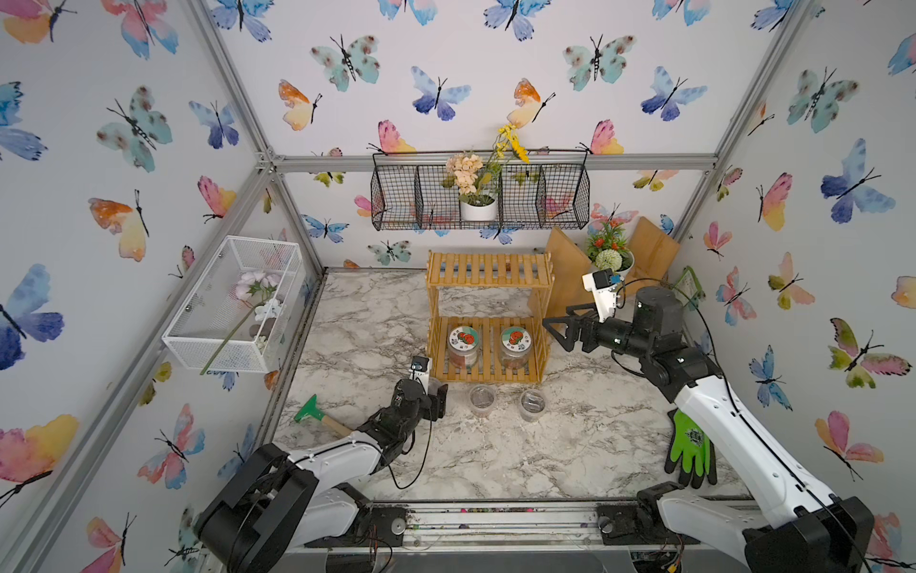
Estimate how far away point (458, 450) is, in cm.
85.9
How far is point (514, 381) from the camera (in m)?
0.961
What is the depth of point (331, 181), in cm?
102.0
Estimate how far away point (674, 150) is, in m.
0.952
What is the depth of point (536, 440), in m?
0.873
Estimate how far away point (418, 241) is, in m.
1.178
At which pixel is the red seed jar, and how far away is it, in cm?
(483, 399), 87.3 cm
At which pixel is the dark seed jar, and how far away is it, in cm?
(532, 402), 87.3 cm
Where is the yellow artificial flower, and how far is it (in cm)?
(509, 140), 83.4 cm
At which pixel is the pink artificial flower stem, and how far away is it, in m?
(264, 283), 0.754 m
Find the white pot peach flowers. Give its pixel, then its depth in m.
(478, 196), 0.913 m
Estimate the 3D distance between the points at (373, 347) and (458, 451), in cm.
38.6
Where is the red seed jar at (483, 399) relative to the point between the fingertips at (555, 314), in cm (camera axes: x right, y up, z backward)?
-14.4, -21.1, -13.9
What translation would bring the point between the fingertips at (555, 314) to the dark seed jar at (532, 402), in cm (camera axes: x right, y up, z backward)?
-2.4, -21.7, -13.9
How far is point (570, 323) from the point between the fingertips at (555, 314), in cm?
9.6
